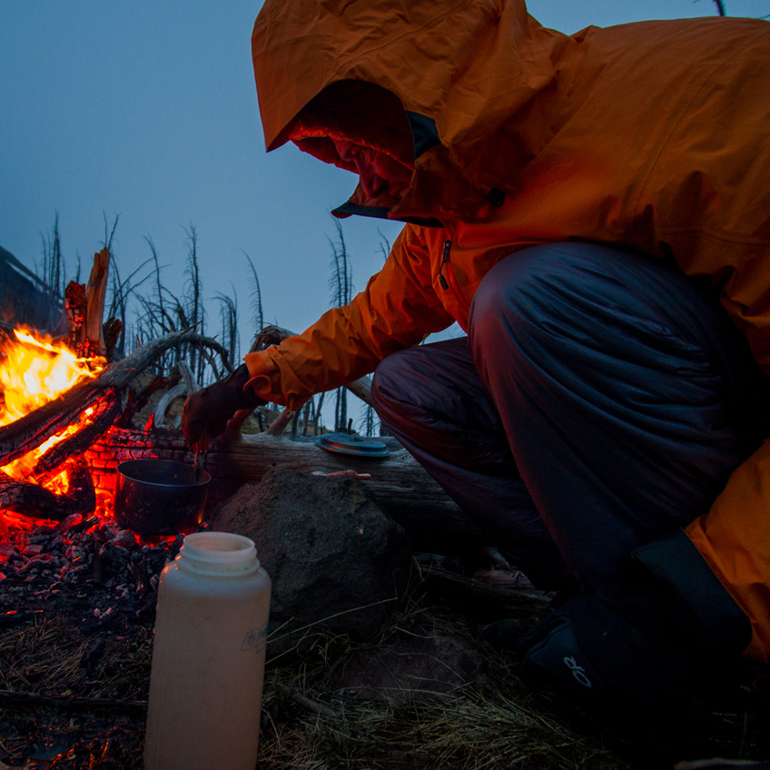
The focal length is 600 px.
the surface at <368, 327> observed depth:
0.900 m
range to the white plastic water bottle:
0.483 m
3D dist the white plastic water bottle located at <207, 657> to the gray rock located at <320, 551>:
0.263 m
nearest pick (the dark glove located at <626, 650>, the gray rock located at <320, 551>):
the dark glove
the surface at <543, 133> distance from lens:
0.598 m
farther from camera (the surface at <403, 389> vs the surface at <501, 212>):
the surface at <403, 389>
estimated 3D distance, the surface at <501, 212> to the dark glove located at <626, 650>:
0.441 m
